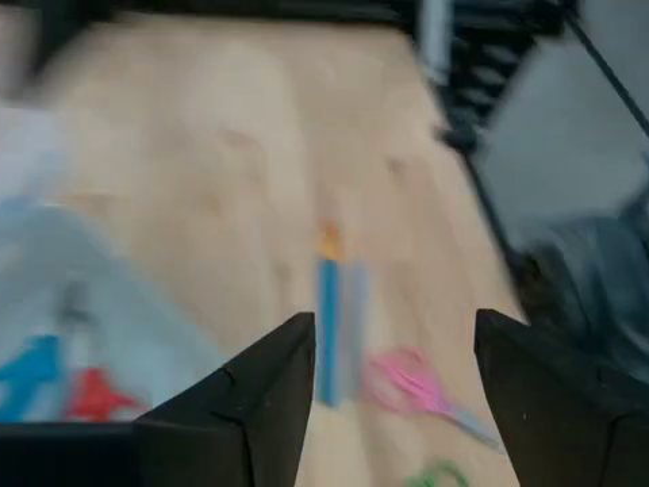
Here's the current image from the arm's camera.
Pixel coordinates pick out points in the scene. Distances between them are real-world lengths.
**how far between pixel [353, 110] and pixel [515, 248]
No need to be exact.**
Approx. 25 cm.

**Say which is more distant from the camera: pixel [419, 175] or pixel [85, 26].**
Pixel [419, 175].

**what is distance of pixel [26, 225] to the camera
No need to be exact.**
Approx. 31 cm.

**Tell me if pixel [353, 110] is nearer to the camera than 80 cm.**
Yes.

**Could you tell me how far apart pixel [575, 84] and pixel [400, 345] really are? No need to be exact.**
Approx. 223 cm.

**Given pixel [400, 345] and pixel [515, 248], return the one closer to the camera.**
Pixel [400, 345].

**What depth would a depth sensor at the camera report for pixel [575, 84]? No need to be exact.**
Approx. 207 cm.

